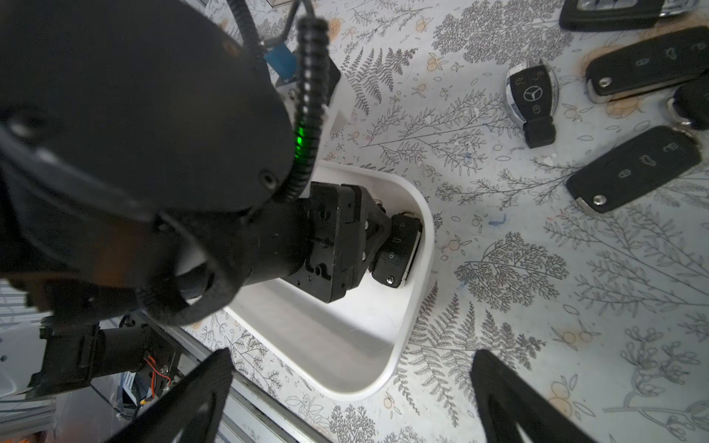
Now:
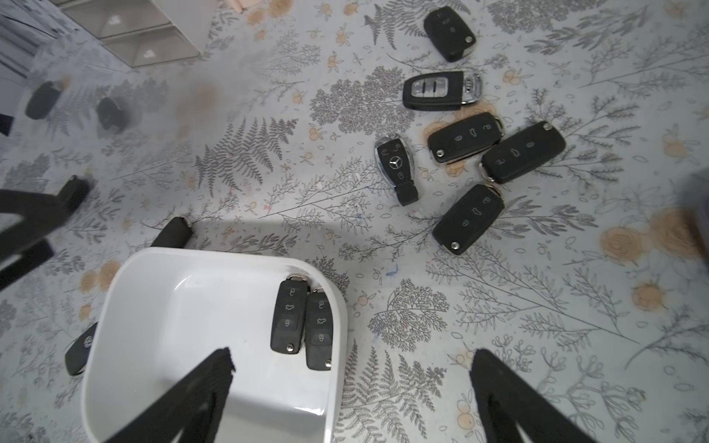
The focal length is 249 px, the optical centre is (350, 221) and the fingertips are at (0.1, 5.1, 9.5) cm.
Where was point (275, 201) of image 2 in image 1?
[378, 132]
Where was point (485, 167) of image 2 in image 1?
[679, 104]
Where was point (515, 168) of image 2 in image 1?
out of view
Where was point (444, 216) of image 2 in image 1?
[587, 166]
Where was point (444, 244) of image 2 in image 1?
[581, 197]
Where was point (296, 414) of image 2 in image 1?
[365, 334]
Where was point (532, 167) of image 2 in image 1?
out of view
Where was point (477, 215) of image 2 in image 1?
[648, 166]
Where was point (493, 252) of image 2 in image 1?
[660, 221]
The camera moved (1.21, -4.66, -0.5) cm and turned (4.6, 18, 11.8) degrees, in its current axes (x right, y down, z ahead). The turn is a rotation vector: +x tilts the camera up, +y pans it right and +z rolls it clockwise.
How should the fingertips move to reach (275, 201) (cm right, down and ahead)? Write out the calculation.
Same point in image 1: (378, 132)
Lens distortion: small, but non-square pixels can throw off triangulation
Depth by eye ≈ 29.8 cm
Right of the camera = (x − centre x) × depth / focal length = (275 − 350) × 29.8 / 249 = -9.0 cm
Down from the camera = (y − centre y) × depth / focal length = (201 − 221) × 29.8 / 249 = -2.4 cm
From the fingertips = (right, down, depth) − fingertips = (-9.0, -2.4, 29.8) − (0.1, 5.1, 9.5) = (-9.1, -7.5, 20.3) cm
Between the fingers? no
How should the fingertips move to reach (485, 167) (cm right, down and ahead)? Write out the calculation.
Same point in image 1: (679, 104)
Lens distortion: small
Without the rotation = (679, 104) rotated by (-4.6, -18, -11.8) degrees = (499, 114)
Shift in y = 114 − 167 = -53 px
Pixels from centre = 114 − 221 = -107 px
Depth = (focal length × move down − pixels from centre × move ahead) / shift = (249 × (-4.66) − (-107) × (-0.5)) / (-53) = (-1160.34 − 53.5) / (-53) = -1213.84 / (-53) = 22.9 cm
Right of the camera ≈ 12.5 cm
Down from the camera ≈ -4.7 cm
From the fingertips = (right, down, depth) − fingertips = (12.5, -4.7, 22.9) − (0.1, 5.1, 9.5) = (12.4, -9.8, 13.4) cm
Between the fingers? no
